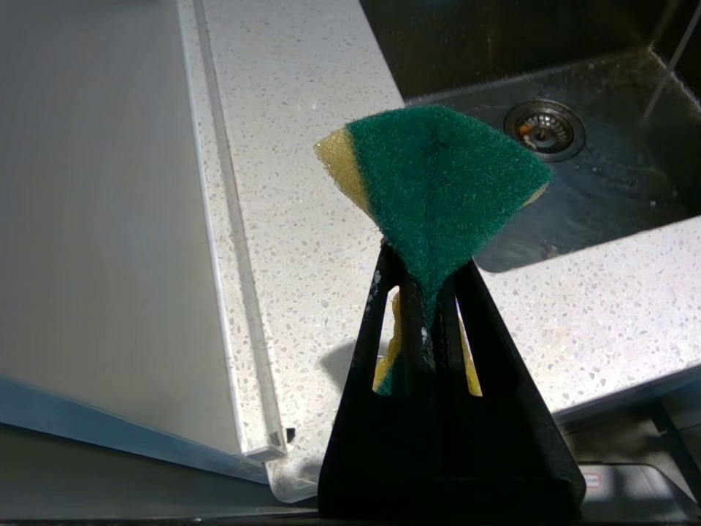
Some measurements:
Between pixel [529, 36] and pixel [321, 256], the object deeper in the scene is pixel [529, 36].
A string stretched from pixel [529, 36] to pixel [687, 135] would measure 234 millimeters.
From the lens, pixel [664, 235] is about 272 millimeters away.
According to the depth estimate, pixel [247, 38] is 343 millimeters from the camera.
